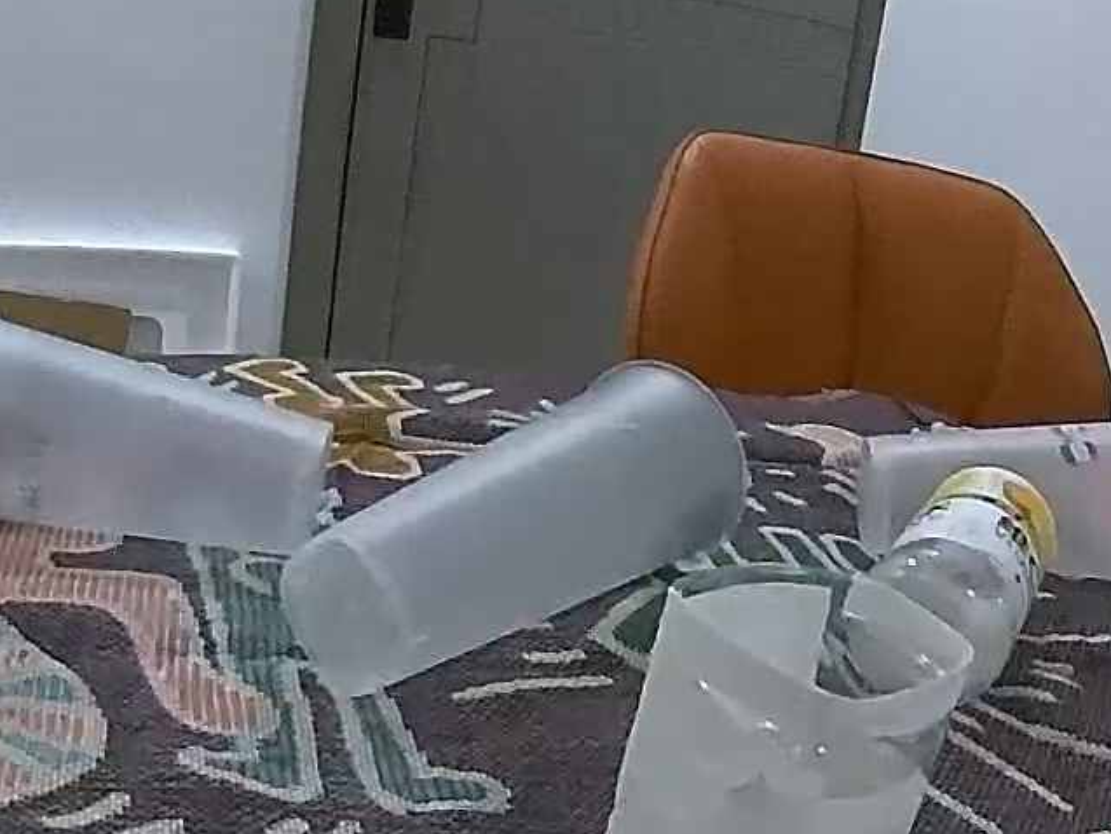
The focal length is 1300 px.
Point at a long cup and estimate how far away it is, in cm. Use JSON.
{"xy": [618, 484], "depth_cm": 47.0}
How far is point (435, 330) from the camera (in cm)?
198.1
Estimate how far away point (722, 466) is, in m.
0.498
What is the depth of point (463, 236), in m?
1.924
